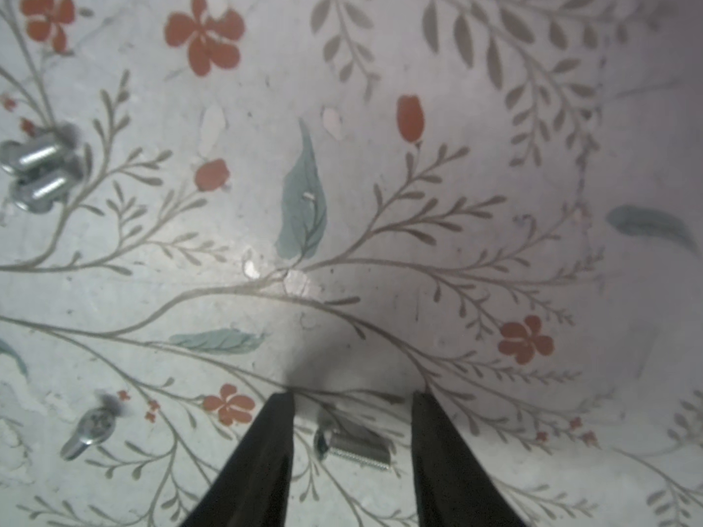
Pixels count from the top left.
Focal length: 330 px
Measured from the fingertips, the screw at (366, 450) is 0.017 m away.
